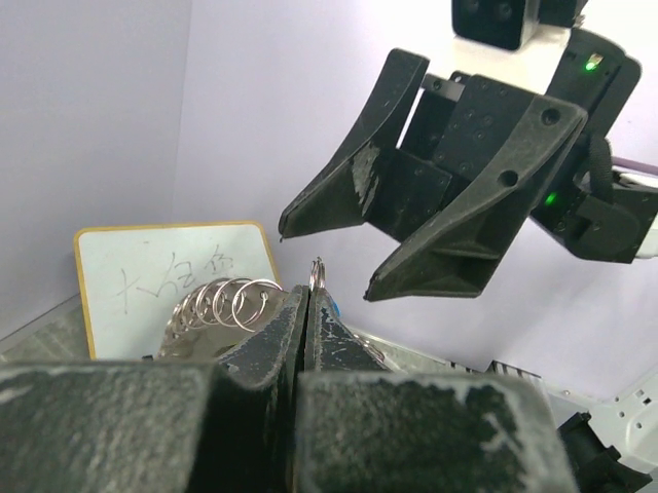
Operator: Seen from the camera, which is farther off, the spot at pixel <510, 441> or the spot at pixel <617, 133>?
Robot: The spot at pixel <617, 133> is the more distant one.
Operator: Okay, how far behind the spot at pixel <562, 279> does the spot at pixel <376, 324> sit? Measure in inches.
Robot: 4.7 inches farther.
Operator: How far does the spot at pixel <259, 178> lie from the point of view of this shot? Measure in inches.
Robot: The spot at pixel <259, 178> sits about 29.8 inches away.
